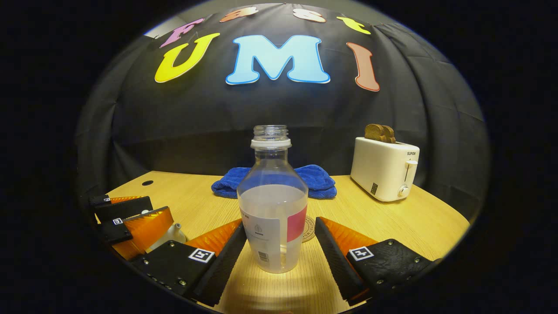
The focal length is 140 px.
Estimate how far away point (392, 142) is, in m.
0.269
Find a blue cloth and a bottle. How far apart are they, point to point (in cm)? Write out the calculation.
Blue cloth: pixel (320, 183), depth ≈ 32.6 cm
Bottle: pixel (272, 190), depth ≈ 9.2 cm
Offset across the image ≈ 11.3 cm
Depth offset = 32.6 - 9.2 = 23.4 cm
Straight-line distance = √(offset across the image² + depth offset²) = √(11.3² + 23.4²) = 26.0 cm
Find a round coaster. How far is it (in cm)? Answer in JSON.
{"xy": [308, 234], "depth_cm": 18.9}
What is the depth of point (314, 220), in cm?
23.5
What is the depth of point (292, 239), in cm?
9.8
